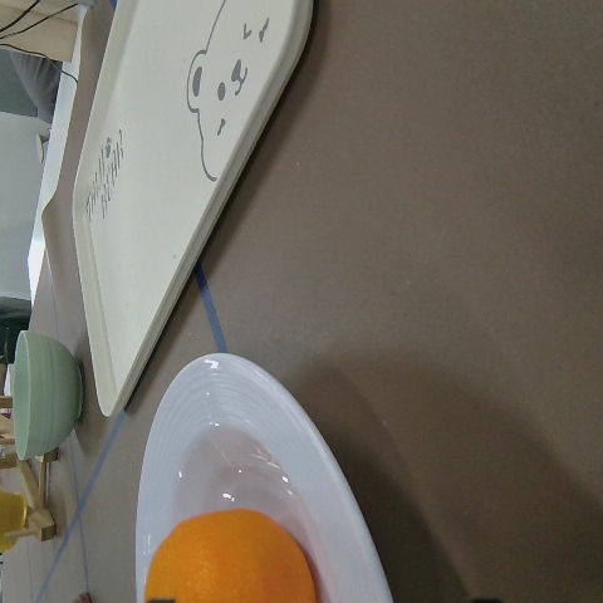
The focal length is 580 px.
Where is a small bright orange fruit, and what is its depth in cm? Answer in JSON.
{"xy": [230, 559], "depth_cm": 20.7}
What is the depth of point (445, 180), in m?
0.177
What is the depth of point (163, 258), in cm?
38.8
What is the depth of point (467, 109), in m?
0.170
